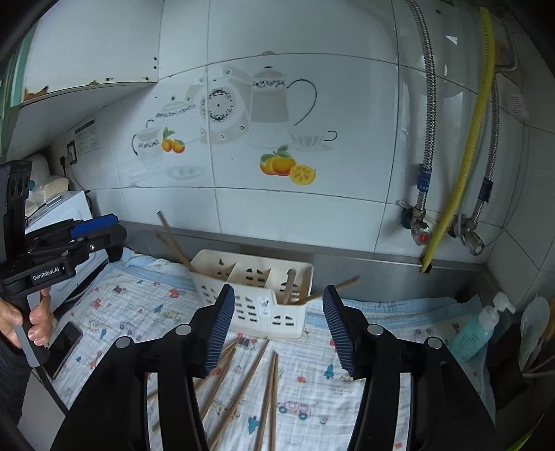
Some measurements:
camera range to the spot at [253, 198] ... 40.3 cm
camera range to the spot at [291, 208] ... 39.7 cm
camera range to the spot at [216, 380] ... 28.5 cm
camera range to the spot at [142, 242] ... 52.8 cm
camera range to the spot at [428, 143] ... 23.7 cm
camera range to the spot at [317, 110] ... 29.4 cm
